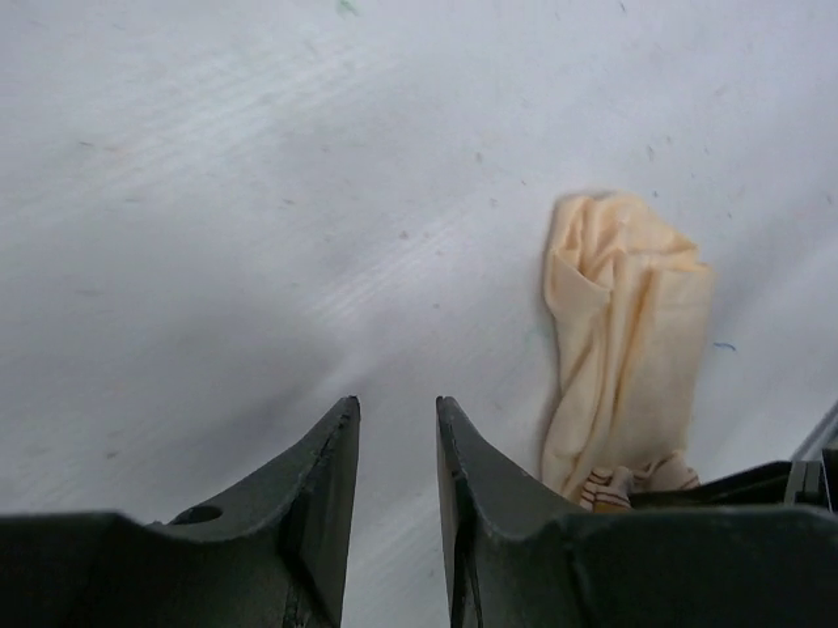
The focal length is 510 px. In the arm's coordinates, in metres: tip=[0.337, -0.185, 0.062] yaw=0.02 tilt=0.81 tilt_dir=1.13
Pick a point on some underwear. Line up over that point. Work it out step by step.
Underwear: at (629, 340)
Where the gripper would land: (349, 367)
Gap right in the picture ≈ 0.150 m
Gap up in the picture ≈ -0.002 m
Picture right, in the arm's axes = (cos(yaw), sin(yaw)) = (cos(0.02), sin(0.02)) = (1.000, 0.020)
Picture up, in the arm's axes = (-sin(yaw), cos(yaw)) = (-0.020, 1.000)
Move = gap right · picture right + gap up · picture up = 0.150 · (1.000, 0.020) + (-0.002) · (-0.020, 1.000) = (0.150, 0.001) m
New position = tip + move = (0.337, -0.185) + (0.150, 0.001) = (0.487, -0.184) m
Length of the move = √(0.150² + 0.001²) = 0.150 m
Already lined up (within 0.02 m)? 0.150 ≥ 0.02, so no
